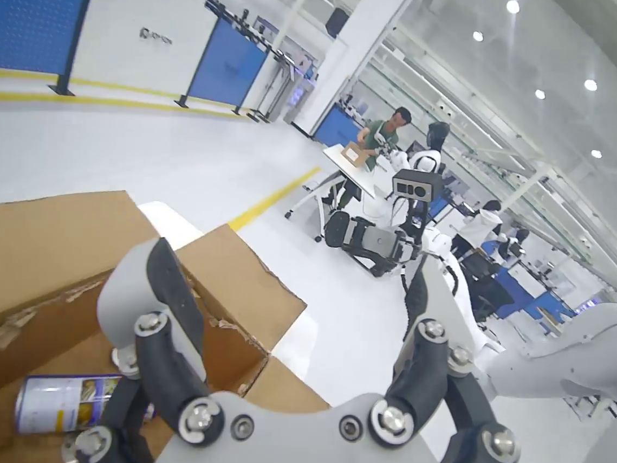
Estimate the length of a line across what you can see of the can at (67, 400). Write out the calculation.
True size ≈ 6.4 cm
Endpoints: (67, 375), (68, 432)
Size in the image = √((68 - 67)² + (432 - 375)²) = 57 px
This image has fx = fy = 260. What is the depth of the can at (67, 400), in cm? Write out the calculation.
Depth = focal length · true size / size in the image = 260 · 6.4 / 57 = 29.2 cm
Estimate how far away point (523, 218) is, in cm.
579.8
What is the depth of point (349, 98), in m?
6.059
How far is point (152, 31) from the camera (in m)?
2.148
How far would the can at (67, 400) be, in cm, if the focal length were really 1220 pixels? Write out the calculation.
Depth = focal length · true size / size in the image = 1220 · 6.4 / 57 = 137.0 cm
